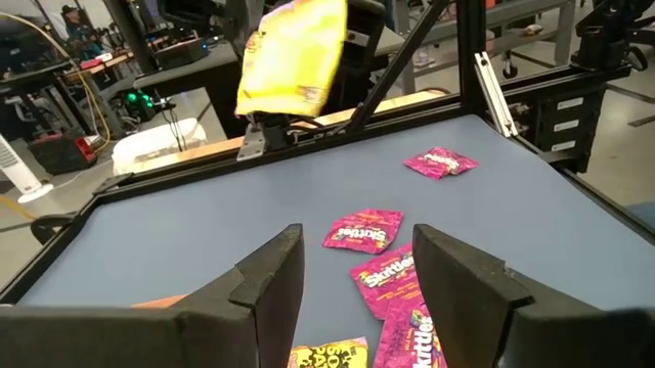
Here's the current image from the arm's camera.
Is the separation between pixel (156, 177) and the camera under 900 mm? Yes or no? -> yes
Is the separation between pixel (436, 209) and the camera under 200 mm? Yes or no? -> no
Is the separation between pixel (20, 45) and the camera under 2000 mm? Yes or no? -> no
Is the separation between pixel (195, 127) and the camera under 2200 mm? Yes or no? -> yes
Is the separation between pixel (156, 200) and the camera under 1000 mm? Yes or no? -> yes
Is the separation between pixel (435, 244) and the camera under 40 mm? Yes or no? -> no
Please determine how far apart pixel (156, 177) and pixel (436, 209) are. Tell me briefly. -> The Euclidean distance from pixel (156, 177) to pixel (436, 209) measures 544 mm.
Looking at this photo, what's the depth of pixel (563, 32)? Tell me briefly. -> Relative to the camera, pixel (563, 32) sits at a depth of 2246 mm.
